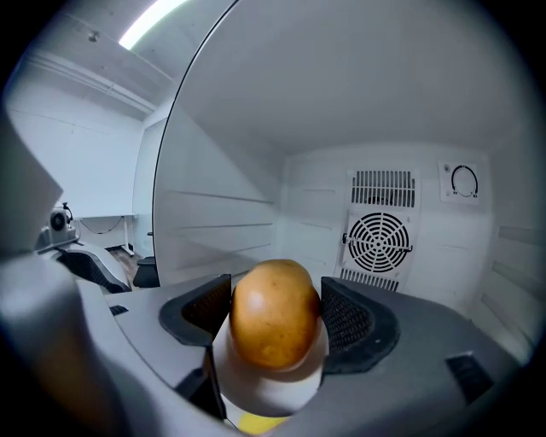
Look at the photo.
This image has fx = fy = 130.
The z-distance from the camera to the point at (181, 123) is 4 inches.
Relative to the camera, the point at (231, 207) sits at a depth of 7 inches.
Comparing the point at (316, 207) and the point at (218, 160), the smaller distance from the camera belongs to the point at (218, 160).
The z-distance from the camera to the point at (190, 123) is 4 inches.
